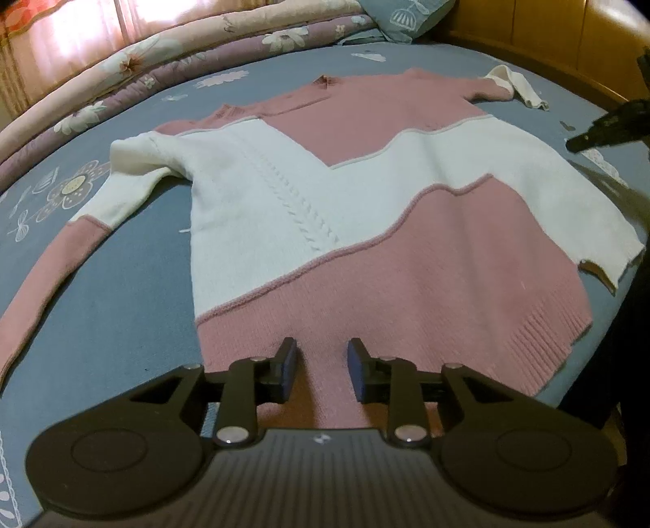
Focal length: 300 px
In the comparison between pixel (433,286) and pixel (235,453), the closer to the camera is pixel (235,453).
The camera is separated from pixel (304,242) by 22 centimetres.
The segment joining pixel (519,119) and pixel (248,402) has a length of 54 centimetres.
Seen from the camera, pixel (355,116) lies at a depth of 37 centimetres.
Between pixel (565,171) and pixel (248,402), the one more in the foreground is pixel (248,402).
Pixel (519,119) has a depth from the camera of 37 centimetres.
